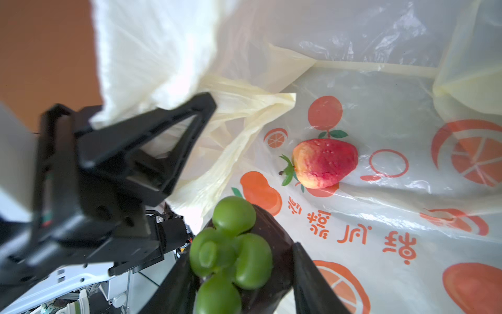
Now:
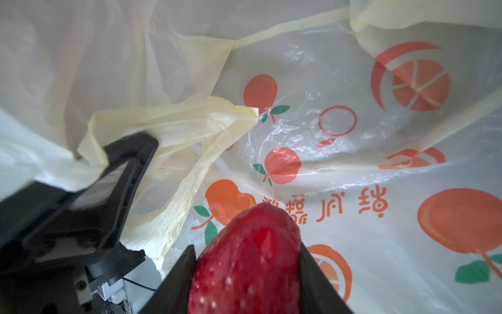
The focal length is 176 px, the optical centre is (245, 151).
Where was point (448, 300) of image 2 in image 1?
out of view
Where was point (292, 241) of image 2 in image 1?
moved
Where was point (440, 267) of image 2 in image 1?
out of view
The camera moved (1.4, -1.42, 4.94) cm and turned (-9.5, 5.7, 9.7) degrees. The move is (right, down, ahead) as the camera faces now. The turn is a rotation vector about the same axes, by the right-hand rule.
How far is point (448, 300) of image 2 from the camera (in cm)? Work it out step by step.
Same point in image 1: out of view, so can't triangulate
Depth by eye ≈ 15.7 cm
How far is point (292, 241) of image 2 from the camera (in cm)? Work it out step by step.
Same point in image 1: it moved, so can't triangulate
Depth by eye ≈ 8.3 cm
